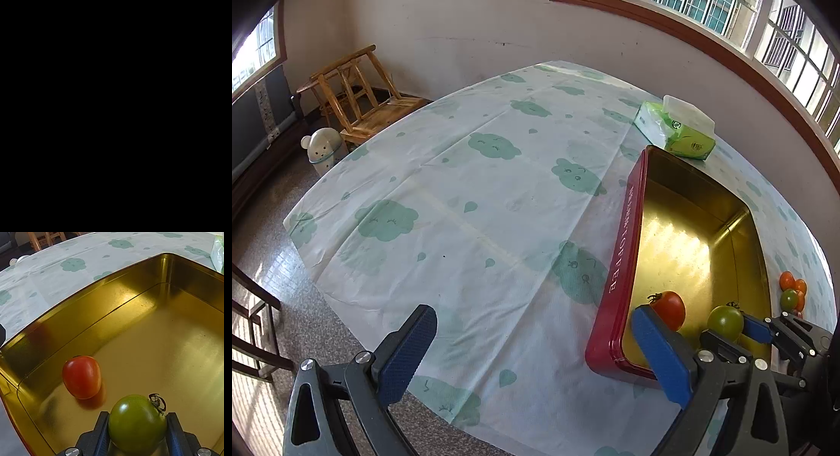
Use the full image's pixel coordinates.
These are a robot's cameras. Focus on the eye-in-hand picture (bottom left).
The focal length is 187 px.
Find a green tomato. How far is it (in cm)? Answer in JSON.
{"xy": [137, 422], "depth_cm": 9.6}
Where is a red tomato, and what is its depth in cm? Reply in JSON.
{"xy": [82, 377], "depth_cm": 13.6}
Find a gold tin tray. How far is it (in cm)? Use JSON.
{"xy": [197, 297], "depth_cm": 22.3}
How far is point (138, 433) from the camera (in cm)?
9.6
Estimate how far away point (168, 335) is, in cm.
19.1
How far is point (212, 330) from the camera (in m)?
0.196
